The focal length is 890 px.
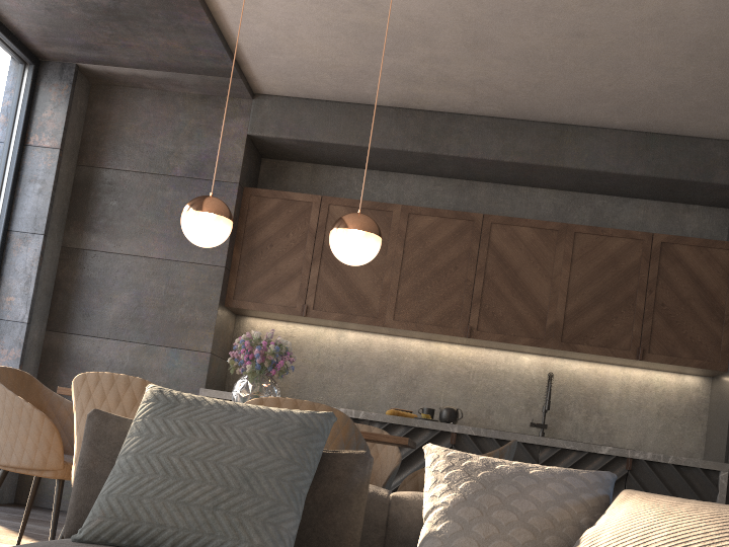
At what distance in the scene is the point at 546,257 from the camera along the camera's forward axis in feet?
20.0

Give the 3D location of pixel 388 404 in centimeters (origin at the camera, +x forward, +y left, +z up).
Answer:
(633, -17, -93)

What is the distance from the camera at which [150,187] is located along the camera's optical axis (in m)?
6.33

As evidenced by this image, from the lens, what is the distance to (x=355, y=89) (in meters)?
6.09

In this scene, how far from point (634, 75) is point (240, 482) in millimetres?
4068

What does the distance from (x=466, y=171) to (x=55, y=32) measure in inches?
113

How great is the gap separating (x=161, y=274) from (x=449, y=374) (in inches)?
84.0

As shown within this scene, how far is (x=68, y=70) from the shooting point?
6.21 meters

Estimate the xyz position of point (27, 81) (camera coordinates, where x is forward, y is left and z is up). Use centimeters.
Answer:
(616, 227, 129)

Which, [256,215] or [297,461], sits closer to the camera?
[297,461]

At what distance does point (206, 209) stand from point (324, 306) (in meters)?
2.21

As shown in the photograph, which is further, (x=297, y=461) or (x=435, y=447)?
(x=435, y=447)

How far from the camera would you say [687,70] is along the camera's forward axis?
5156 millimetres

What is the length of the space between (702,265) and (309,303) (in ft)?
8.65

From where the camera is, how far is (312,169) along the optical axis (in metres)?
6.76

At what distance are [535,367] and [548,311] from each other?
0.49m

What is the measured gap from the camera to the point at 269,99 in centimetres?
638

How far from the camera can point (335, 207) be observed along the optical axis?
632 cm

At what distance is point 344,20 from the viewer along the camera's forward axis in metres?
5.18

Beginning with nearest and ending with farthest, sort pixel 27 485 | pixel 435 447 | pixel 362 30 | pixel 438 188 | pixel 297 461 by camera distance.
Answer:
pixel 297 461 < pixel 435 447 < pixel 362 30 < pixel 27 485 < pixel 438 188

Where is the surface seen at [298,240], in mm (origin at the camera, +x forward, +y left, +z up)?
(6291, 464, 226)

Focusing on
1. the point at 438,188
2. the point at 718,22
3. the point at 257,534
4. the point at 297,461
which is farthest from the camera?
the point at 438,188

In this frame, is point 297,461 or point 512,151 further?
point 512,151
